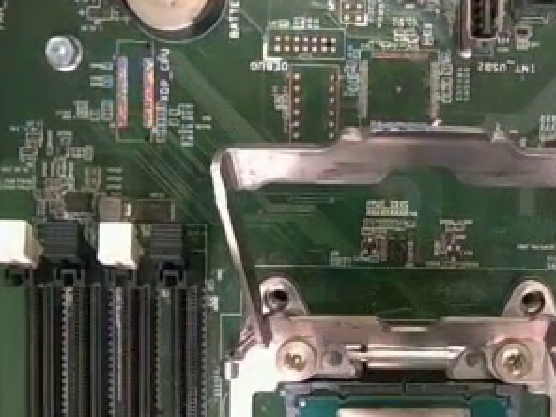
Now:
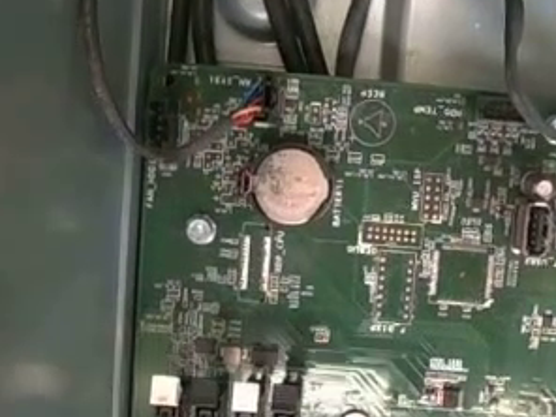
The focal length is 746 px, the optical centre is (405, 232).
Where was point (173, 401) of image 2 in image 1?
[23, 255]
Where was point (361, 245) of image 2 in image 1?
[268, 59]
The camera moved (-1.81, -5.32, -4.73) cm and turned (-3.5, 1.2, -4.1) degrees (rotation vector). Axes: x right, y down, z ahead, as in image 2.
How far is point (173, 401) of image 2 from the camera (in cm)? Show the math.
In image 1: (23, 255)
Lens distortion: small
Corrected for the turn = (23, 255) rotated by (3.5, -1.2, 4.1) degrees = (4, 181)
Parallax in y = 181 - 401 = -220 px
Pixels from centre = 181 - 232 = -51 px
Depth = (focal length · move down - pixels from centre · move ahead) / parallax = (746 · (-5.32) - (-51) · (-4.73)) / (-220) = (-3968.72 - 241.23) / (-220) = -4209.95 / (-220) = 19.1 cm
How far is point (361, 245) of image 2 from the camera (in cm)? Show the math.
In image 1: (268, 59)
Lens distortion: small
Corrected for the turn = (268, 59) rotated by (3.5, -1.2, 4.1) degrees = (264, -1)
Parallax in y = -1 - 245 = -246 px
Pixels from centre = -1 - 232 = -233 px
Depth = (focal length · move down - pixels from centre · move ahead) / parallax = (746 · (-5.32) - (-233) · (-4.73)) / (-246) = (-3968.72 - 1102.09) / (-246) = -5070.81 / (-246) = 20.6 cm
